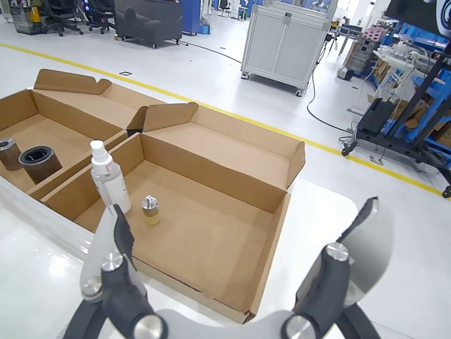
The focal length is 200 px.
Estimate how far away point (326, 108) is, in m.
2.333
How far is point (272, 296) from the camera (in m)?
0.304
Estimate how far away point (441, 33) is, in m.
1.145
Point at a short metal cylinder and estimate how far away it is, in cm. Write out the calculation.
Pixel: (41, 162)
Endpoints: (25, 171), (54, 152)
Size in the image = sqrt((54 - 25)^2 + (171 - 152)^2) = 35 px
Actual size: about 5.2 cm
Distance from the camera = focal length * actual size / size in the image = 200 * 5.2 / 35 = 29.7 cm
